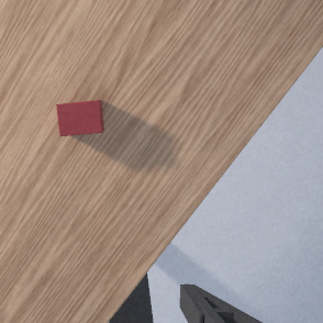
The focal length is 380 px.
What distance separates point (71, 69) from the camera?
0.448 metres

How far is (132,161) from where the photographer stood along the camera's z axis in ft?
1.553

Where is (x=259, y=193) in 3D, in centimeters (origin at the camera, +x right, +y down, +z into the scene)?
(32.7, 10.9, 136.6)

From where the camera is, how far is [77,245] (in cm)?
48.5

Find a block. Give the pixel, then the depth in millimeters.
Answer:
[80,118], 418 millimeters

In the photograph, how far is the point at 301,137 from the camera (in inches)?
52.98

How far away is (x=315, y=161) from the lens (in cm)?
136.4

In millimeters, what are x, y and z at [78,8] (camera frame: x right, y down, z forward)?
(-96, -175, 437)

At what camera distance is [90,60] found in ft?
1.471

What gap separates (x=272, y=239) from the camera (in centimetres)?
139.9

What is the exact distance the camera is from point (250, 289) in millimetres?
1426
